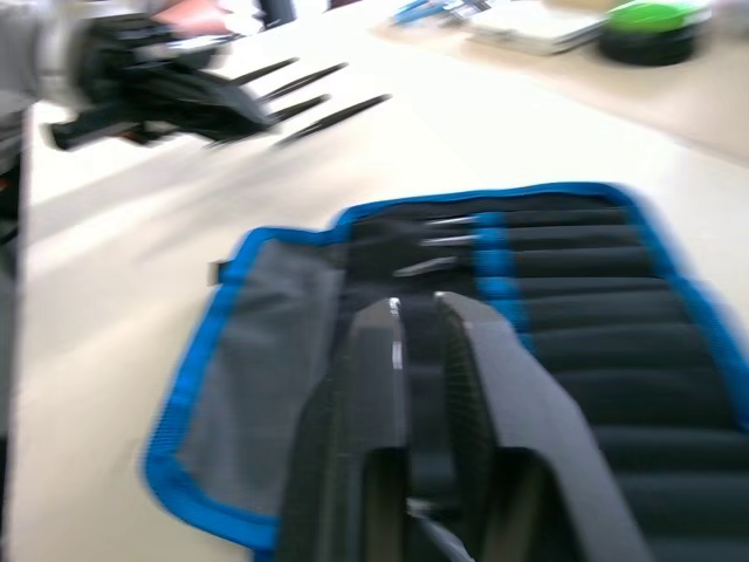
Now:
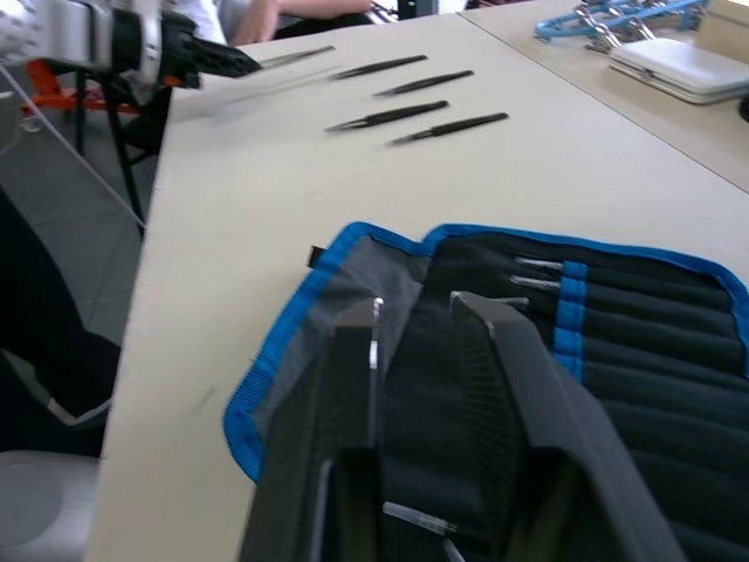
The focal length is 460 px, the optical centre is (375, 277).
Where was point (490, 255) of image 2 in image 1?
[402, 225]
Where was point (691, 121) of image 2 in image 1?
[553, 69]
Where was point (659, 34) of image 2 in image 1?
[501, 3]
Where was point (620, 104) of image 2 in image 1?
[489, 67]
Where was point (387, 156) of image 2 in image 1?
[277, 157]
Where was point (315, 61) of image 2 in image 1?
hidden
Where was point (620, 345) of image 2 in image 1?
[547, 278]
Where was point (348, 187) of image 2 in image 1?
[242, 196]
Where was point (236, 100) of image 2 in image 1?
hidden
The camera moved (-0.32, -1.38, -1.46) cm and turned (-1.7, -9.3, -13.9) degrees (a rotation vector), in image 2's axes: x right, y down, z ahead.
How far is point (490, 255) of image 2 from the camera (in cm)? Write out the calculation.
In image 1: (402, 225)
Lens distortion: small
Without the rotation = (402, 225) rotated by (1.7, 9.3, 13.9) degrees = (492, 227)
Disparity in y = 227 − 255 = -28 px
Pixels from centre = 227 − 277 = -50 px
Depth = (focal length × move down − pixels from centre × move ahead) / disparity = (460 × (-1.38) − (-50) × (-1.46)) / (-28) = (-634.8 − 73) / (-28) = -707.8 / (-28) = 25.3 cm
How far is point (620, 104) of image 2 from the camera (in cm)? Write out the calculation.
In image 1: (489, 67)
Lens distortion: small
Without the rotation = (489, 67) rotated by (1.7, 9.3, 13.9) degrees = (628, 82)
Disparity in y = 82 − 104 = -22 px
Pixels from centre = 82 − 277 = -195 px
Depth = (focal length × move down − pixels from centre × move ahead) / disparity = (460 × (-1.38) − (-195) × (-1.46)) / (-22) = (-634.8 − 284.7) / (-22) = -919.5 / (-22) = 41.8 cm
